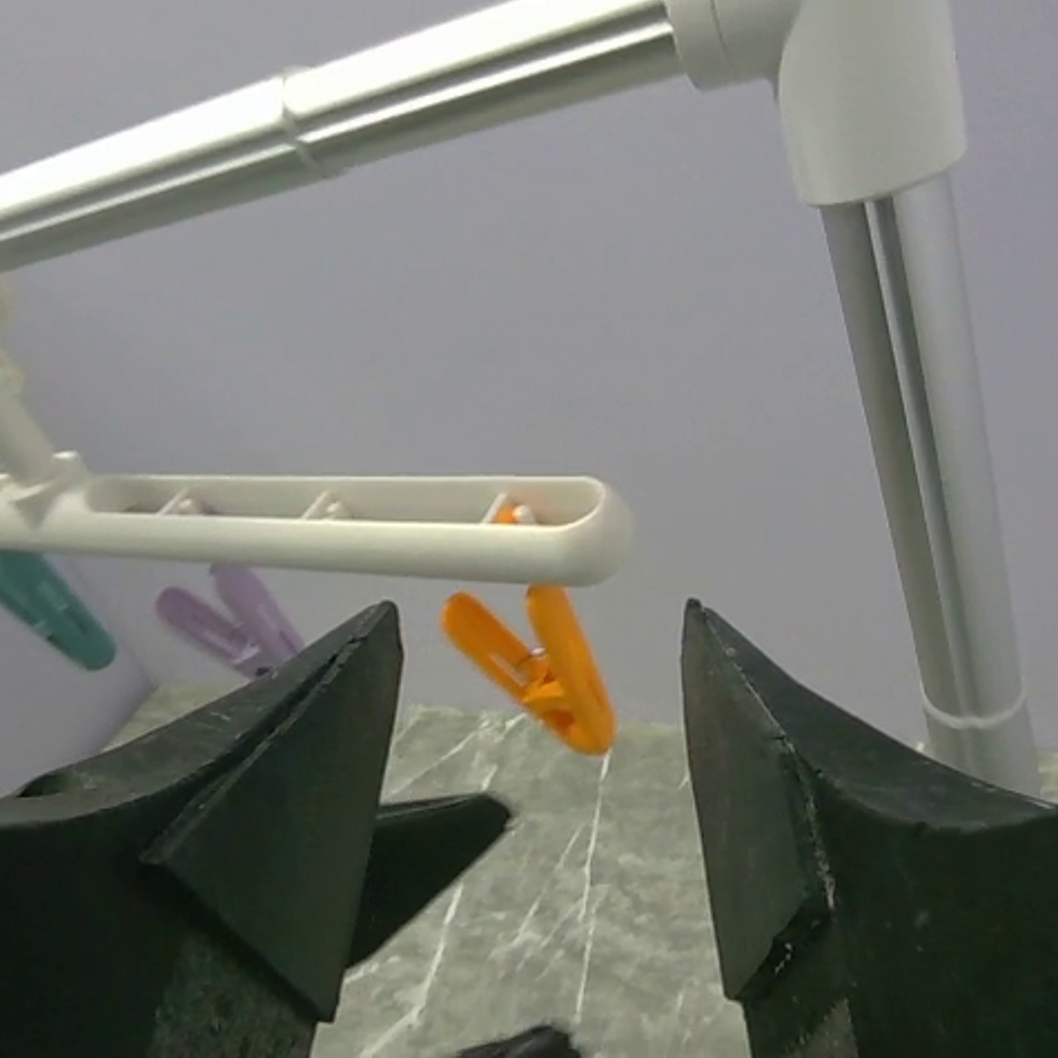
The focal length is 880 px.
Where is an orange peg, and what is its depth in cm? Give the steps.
Position in the image: (540, 660)
Opposite edges: (510, 693), (578, 625)
Size in the image = √((578 - 510)² + (693 - 625)²) = 96 px
Physical size ≈ 2.5 cm
Depth = focal length × physical size / size in the image = 880 × 2.5 / 96 = 22.9 cm
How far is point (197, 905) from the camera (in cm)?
7.1
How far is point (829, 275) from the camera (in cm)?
47.1
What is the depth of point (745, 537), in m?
0.595
